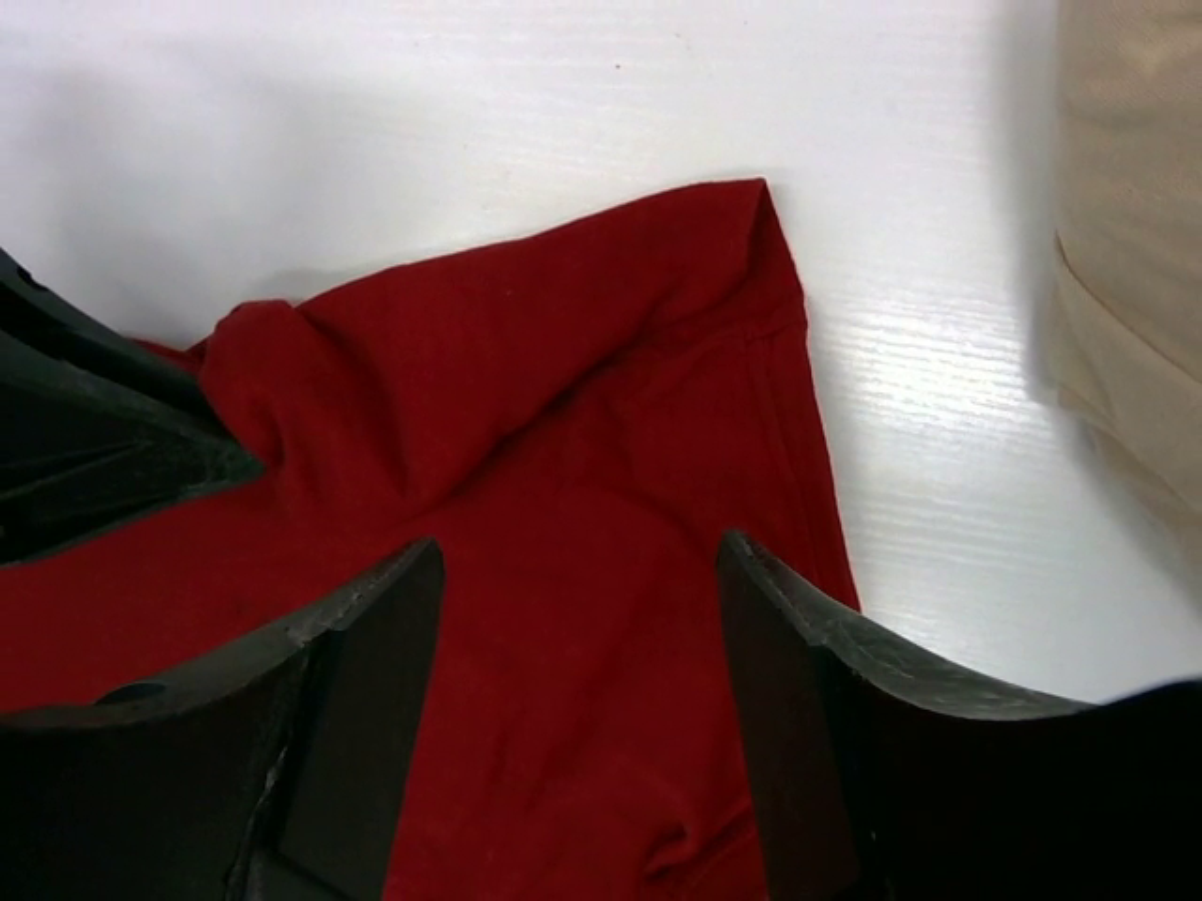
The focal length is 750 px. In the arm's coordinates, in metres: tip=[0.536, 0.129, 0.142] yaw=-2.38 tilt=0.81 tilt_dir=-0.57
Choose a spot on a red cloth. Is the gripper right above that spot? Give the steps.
Red cloth: at (573, 402)
Going straight down, the gripper lands at: (664, 487)
Gap right in the picture ≈ -0.030 m
Gap up in the picture ≈ 0.028 m
Picture right, in the arm's axes = (cos(yaw), sin(yaw)) = (cos(-2.38), sin(-2.38)) = (-0.724, -0.690)
Picture up, in the arm's axes = (-sin(yaw), cos(yaw)) = (0.690, -0.724)
Move = gap right × picture right + gap up × picture up = -0.030 × (-0.724, -0.690) + 0.028 × (0.690, -0.724) = (0.041, 0.000) m
New position = tip + move = (0.536, 0.129) + (0.041, 0.000) = (0.577, 0.129) m
Distance to move = √(0.041² + 0.000²) = 0.041 m
Lined up (within 0.02 m)? 0.041 ≥ 0.02, so no
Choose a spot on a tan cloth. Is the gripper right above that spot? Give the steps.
Tan cloth: at (1124, 336)
Going straight down, the gripper lands at: (664, 487)
Gap right in the picture ≈ 0.119 m
Gap up in the picture ≈ 0.044 m
Picture right, in the arm's axes = (cos(yaw), sin(yaw)) = (cos(-2.38), sin(-2.38)) = (-0.724, -0.690)
Picture up, in the arm's axes = (-sin(yaw), cos(yaw)) = (0.690, -0.724)
Move = gap right × picture right + gap up × picture up = 0.119 × (-0.724, -0.690) + 0.044 × (0.690, -0.724) = (-0.056, -0.114) m
New position = tip + move = (0.536, 0.129) + (-0.056, -0.114) = (0.480, 0.015) m
Distance to move = √((-0.056)² + (-0.114)²) = 0.127 m
Lined up (within 0.02 m)? 0.127 ≥ 0.02, so no
